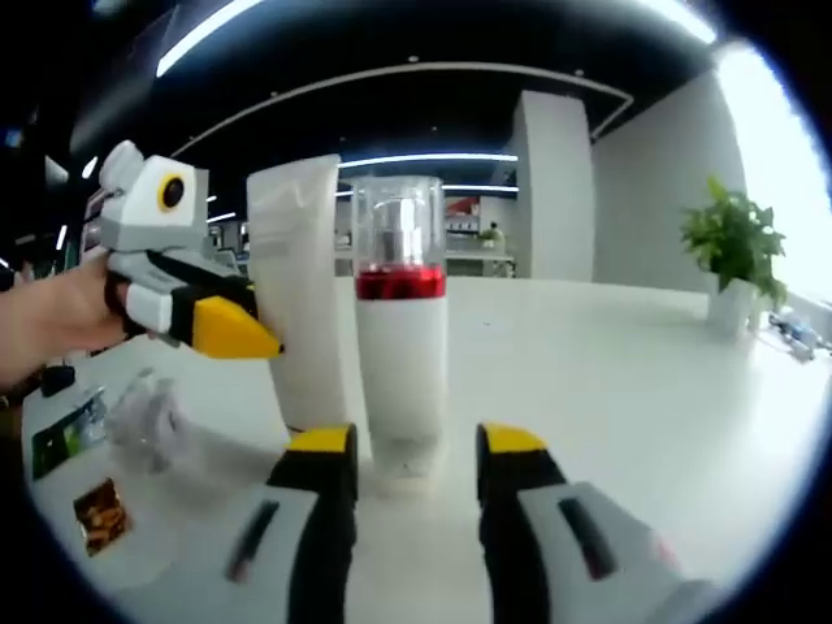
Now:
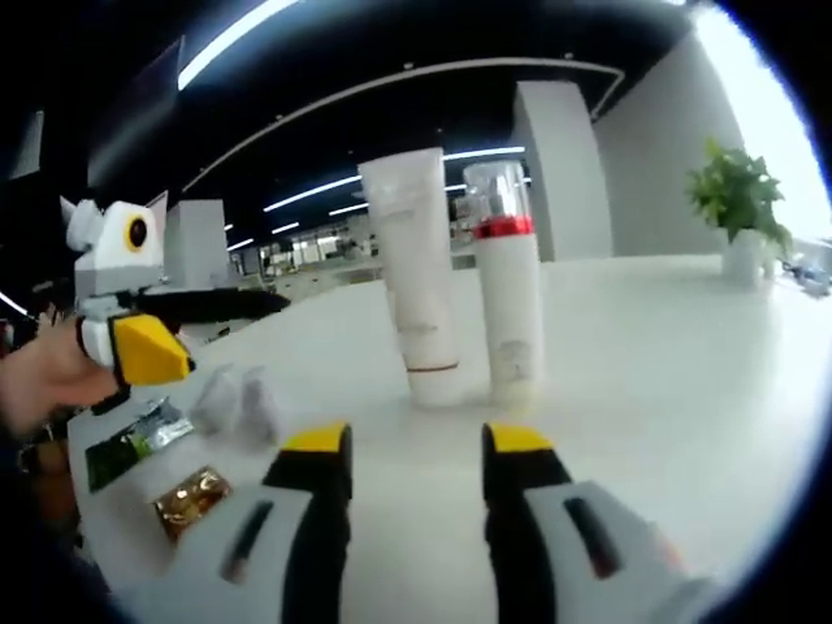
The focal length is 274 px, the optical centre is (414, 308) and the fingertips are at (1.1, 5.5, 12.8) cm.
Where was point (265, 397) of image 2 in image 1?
[162, 416]
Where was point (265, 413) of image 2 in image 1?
[158, 436]
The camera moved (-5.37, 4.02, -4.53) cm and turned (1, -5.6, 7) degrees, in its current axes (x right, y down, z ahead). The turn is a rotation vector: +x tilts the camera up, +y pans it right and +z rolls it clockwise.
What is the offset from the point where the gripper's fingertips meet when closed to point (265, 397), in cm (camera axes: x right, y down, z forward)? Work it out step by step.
Match in image 1: (162, 416)
Lens distortion: too large to triangulate
Depth ≈ 19.1 cm
Right of the camera ≈ -12.2 cm
Down from the camera ≈ 7.3 cm
Offset = (right, down, depth) - fingertips = (-12.2, 7.3, 19.1) - (1.1, 5.5, 12.8) = (-13.3, 1.8, 6.3) cm
Is that point where the fingertips would close? no
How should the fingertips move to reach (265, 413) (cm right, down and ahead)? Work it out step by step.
Match in image 1: (158, 436)
Lens distortion: too large to triangulate
Depth ≈ 16.3 cm
Right of the camera ≈ -10.6 cm
Down from the camera ≈ 7.5 cm
Offset = (right, down, depth) - fingertips = (-10.6, 7.5, 16.3) - (1.1, 5.5, 12.8) = (-11.7, 2.0, 3.5) cm
Is that point where the fingertips would close? no
